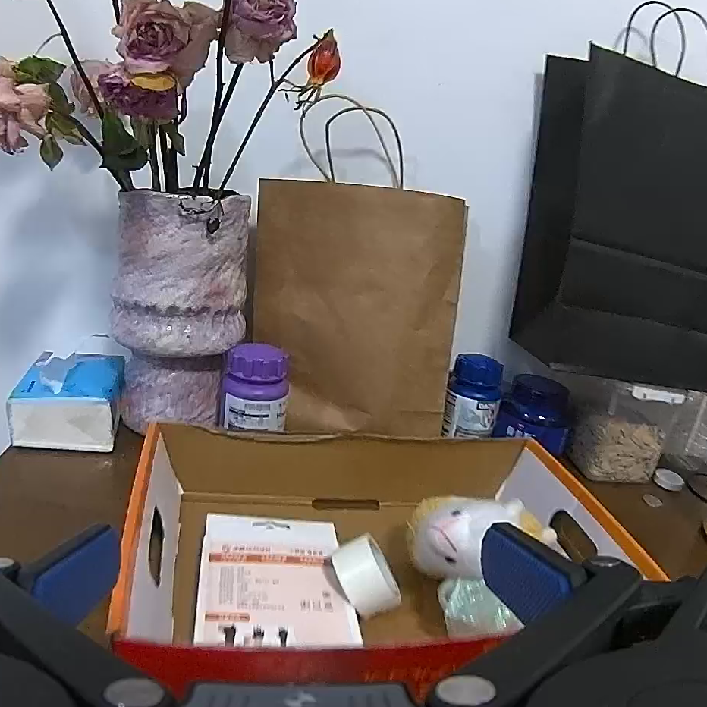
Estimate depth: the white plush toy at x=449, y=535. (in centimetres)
about 31.3 cm
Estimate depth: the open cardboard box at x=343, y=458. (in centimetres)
about 46.2 cm
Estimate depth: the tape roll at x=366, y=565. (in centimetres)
about 32.9 cm
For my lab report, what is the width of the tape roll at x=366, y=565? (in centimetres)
about 3.2 cm
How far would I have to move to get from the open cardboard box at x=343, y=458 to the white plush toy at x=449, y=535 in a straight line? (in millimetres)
about 161 mm
